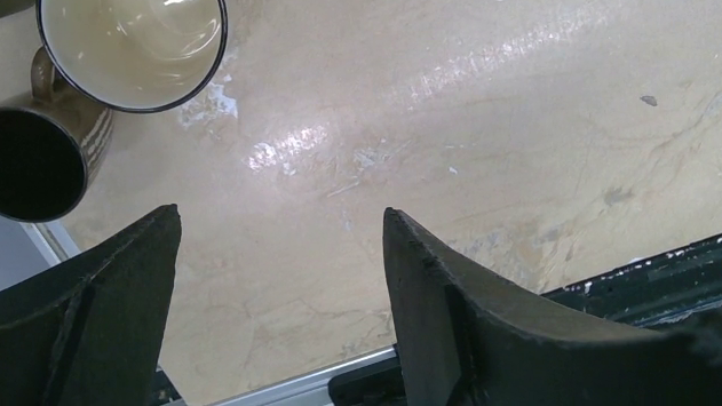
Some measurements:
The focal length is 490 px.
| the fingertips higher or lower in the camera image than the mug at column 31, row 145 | Lower |
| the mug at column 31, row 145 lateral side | Left |
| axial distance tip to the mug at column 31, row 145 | 9.2 centimetres |
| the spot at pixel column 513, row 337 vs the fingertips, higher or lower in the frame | Lower |
